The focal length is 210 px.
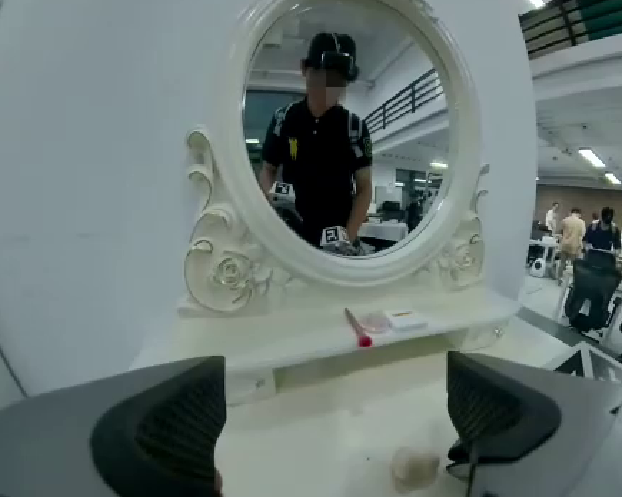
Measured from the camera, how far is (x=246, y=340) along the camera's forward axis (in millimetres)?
327

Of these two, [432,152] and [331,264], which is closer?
[331,264]

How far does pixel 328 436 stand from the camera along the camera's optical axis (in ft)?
0.792

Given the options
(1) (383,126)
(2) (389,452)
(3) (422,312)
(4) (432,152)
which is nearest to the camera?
(2) (389,452)

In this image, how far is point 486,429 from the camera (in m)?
0.056

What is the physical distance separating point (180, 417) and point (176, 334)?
0.328 m

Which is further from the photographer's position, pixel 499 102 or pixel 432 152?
pixel 432 152

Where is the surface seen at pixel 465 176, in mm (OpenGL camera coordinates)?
(346, 168, -404)

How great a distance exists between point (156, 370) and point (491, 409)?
14.3cm

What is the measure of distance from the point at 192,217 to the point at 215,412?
1.062 feet

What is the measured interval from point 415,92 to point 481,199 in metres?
4.839

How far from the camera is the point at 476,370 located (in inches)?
2.85

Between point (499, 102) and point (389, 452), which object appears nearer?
point (389, 452)

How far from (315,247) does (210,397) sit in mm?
316

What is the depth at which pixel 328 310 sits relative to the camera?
416 millimetres

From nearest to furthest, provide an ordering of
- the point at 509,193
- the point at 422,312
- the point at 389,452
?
the point at 389,452 < the point at 422,312 < the point at 509,193

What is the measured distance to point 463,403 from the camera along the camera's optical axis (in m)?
0.076

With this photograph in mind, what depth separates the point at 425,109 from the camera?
3.409 m

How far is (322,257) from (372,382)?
24.1cm

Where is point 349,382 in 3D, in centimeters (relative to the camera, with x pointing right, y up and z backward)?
(6.3, -23.6, -33.9)

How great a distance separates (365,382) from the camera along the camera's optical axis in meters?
0.337

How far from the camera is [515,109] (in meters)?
0.419

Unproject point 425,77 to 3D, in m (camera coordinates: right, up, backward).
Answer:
(2.203, 3.511, -3.339)
